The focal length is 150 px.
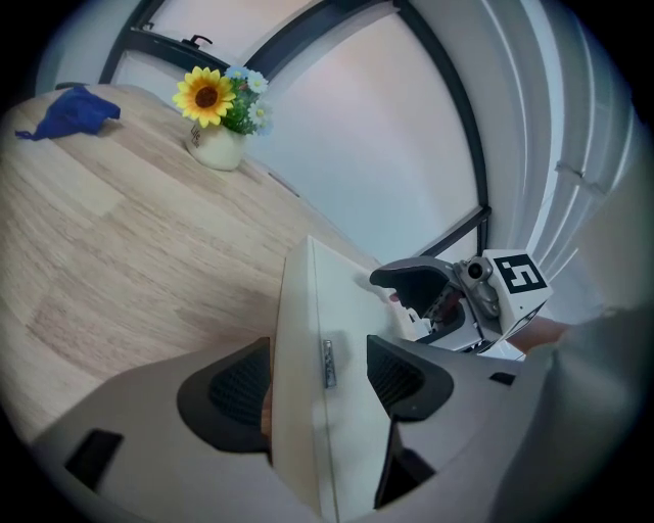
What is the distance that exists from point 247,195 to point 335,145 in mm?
622

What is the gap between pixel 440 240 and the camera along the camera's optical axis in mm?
1188

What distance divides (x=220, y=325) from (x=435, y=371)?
0.15 m

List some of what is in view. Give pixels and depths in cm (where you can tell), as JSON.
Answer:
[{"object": "small metal tag", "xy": [328, 363]}, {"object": "case", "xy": [301, 336], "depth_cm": 11.1}]

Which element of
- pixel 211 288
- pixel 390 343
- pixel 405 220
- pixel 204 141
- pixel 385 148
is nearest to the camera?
pixel 390 343

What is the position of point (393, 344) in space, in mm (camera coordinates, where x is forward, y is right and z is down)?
(69, 36, 42)

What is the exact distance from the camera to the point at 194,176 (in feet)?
0.58

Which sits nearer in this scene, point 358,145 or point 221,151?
point 221,151

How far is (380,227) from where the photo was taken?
1040 millimetres

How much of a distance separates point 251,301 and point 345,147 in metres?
0.81

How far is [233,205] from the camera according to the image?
215mm

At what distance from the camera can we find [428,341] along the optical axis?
0.361ft

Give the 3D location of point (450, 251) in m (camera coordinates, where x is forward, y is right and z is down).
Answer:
(1.334, 1.328, -0.127)

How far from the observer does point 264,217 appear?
0.858ft

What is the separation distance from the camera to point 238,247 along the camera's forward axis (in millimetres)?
180

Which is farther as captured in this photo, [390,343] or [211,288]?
[211,288]

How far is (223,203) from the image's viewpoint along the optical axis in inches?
7.82

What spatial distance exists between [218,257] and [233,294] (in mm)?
46
